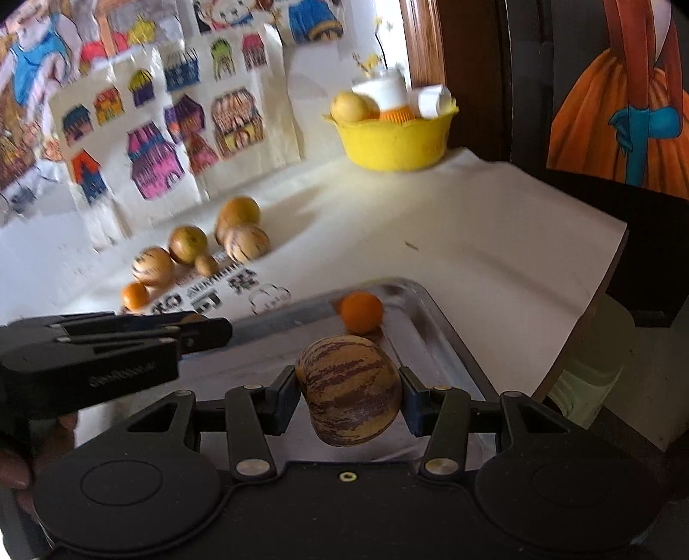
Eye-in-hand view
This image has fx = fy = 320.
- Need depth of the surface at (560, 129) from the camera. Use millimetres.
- Roughly 558 mm.
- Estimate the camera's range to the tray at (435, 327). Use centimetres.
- It's roughly 23.9 cm from the lens.
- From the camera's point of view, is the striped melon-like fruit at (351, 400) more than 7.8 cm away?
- Yes.
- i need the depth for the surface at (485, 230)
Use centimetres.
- It's 34.2 cm away.
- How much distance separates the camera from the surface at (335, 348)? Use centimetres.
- The depth is 12.2 cm.
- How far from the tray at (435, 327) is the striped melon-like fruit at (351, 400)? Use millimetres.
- Approximately 144 mm.
